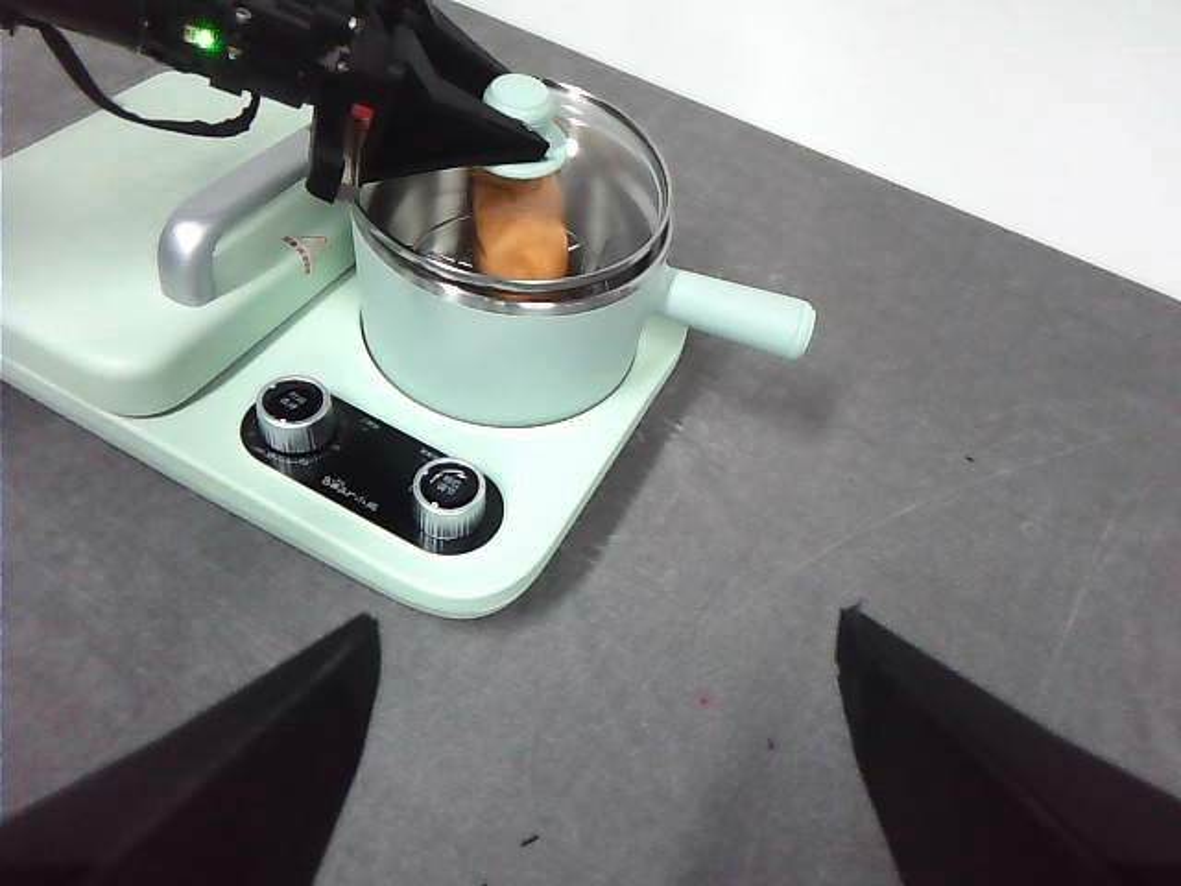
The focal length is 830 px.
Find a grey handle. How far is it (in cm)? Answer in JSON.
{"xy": [198, 222], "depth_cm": 37.7}
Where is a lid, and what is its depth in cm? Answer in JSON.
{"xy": [604, 165], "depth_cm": 43.1}
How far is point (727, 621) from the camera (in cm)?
44.1
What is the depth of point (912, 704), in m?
0.10
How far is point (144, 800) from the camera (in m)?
0.07
